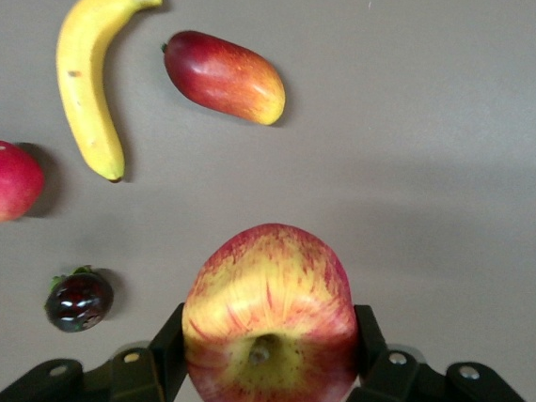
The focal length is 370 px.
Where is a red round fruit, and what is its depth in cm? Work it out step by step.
Location: (12, 180)
Endpoints: (19, 146), (19, 217)
Span in the image = 217 - 146 = 71 px
Physical span: about 6.9 cm
Distance from the camera = focal length * physical span / span in the image = 370 * 6.9 / 71 = 36.0 cm
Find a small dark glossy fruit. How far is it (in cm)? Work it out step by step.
Location: (79, 299)
Endpoints: (67, 276), (90, 327)
Span in the image = sqrt((90 - 67)^2 + (327 - 276)^2) = 56 px
Physical span: about 5.7 cm
Distance from the camera = focal length * physical span / span in the image = 370 * 5.7 / 56 = 37.7 cm
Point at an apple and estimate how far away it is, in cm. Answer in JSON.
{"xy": [268, 316], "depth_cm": 12.0}
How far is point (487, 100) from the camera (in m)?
0.379
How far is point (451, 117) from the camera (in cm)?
38.2
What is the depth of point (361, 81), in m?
0.375
